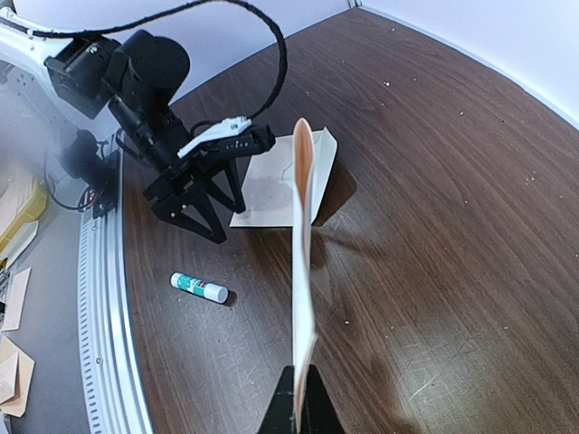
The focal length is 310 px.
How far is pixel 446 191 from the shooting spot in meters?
0.332

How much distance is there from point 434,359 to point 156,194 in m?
0.319

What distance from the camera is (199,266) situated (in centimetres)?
39.4

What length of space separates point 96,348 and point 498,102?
72.0cm

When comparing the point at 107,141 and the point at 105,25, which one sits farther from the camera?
the point at 107,141

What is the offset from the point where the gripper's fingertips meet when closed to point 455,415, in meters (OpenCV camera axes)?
(0.145, 0.127, 0.118)

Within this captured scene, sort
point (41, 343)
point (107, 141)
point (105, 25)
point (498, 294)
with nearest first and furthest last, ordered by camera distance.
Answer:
point (498, 294)
point (41, 343)
point (105, 25)
point (107, 141)

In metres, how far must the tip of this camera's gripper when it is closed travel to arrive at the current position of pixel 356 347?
0.209

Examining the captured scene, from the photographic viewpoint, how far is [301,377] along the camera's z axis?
0.259 ft

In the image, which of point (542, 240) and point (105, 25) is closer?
point (542, 240)

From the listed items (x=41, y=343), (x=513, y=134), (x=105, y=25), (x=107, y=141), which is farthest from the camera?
(x=107, y=141)

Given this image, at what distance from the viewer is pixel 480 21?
39.6 centimetres

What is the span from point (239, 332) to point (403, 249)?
203 millimetres

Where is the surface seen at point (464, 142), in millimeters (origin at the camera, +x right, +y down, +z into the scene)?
(227, -97, 359)

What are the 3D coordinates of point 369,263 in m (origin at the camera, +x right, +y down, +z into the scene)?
(0.081, 0.052, 0.320)

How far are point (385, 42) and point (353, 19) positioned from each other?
16.8 cm

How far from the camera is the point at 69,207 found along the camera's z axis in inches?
24.38

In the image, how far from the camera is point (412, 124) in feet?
1.323

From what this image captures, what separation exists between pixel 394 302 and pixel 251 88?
500 mm

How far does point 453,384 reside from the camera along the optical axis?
22.6 cm

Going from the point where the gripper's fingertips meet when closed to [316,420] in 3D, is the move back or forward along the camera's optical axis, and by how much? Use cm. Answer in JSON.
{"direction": "back", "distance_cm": 3.1}

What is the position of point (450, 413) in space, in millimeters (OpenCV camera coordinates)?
(142, 180, 213)

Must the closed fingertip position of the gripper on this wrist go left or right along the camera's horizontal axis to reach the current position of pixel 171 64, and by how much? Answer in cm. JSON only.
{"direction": "left", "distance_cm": 11.3}

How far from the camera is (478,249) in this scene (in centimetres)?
28.5

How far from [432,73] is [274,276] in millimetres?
416

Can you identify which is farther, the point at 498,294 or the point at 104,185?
the point at 104,185

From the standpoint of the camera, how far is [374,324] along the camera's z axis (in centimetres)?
28.5
